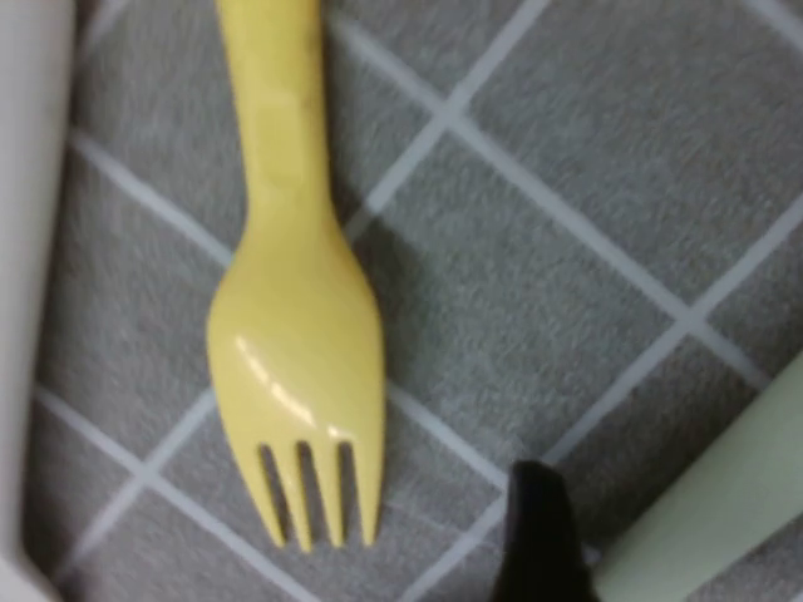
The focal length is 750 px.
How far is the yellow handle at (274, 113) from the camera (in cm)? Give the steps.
True size ~ 1.1 cm
Endpoints: (239, 116), (324, 111)
Size in the image = sqrt((324 - 239)**2 + (116 - 111)**2) = 85 px
Distance = focal length * true size / size in the image = 750 * 1.1 / 85 = 9.7 cm
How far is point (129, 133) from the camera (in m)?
0.105
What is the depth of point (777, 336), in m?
0.109
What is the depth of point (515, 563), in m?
0.085
